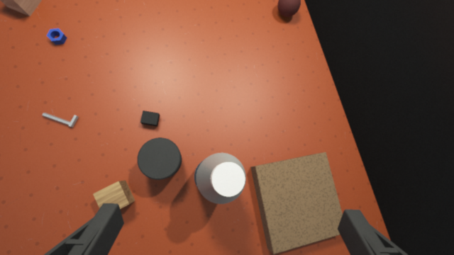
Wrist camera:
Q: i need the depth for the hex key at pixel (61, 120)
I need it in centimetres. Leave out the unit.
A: 29.8
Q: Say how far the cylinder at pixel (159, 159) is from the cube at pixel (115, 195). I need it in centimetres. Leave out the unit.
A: 7.2
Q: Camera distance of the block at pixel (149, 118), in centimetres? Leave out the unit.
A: 31.2
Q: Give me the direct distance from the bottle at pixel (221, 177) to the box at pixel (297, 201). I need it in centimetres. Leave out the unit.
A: 17.2
